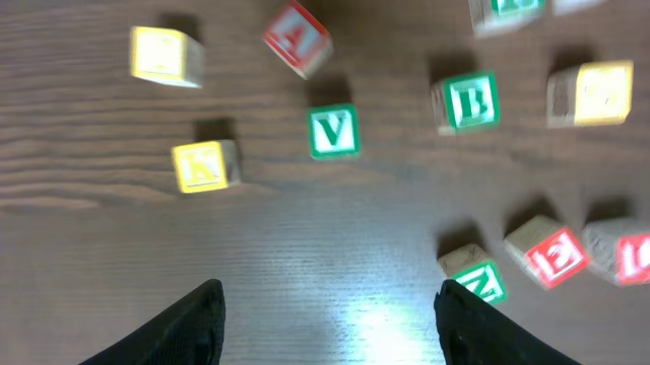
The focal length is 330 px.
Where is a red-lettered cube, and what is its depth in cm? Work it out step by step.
Position in the image: (297, 35)
Opposite edges: (281, 57), (317, 21)
Size in the image = √((317 - 281)² + (57 - 21)²) = 51 px
Physical size ≈ 2.9 cm
Depth = focal length × physical size / size in the image = 330 × 2.9 / 51 = 18.8 cm
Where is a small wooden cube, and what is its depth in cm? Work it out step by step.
Position in the image: (206, 165)
Opposite edges: (203, 142), (210, 190)
Size in the image = √((210 - 203)² + (190 - 142)²) = 49 px
Physical size ≈ 3.1 cm
Depth = focal length × physical size / size in the image = 330 × 3.1 / 49 = 20.9 cm
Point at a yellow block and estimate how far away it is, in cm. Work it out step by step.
Position in the image: (603, 87)
Opposite edges: (576, 92), (631, 94)
Size in the image = √((631 - 576)² + (94 - 92)²) = 55 px
Physical size ≈ 3.0 cm
Depth = focal length × physical size / size in the image = 330 × 3.0 / 55 = 18.0 cm
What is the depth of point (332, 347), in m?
0.252
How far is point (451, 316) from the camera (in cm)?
7.9
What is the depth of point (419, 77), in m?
0.221
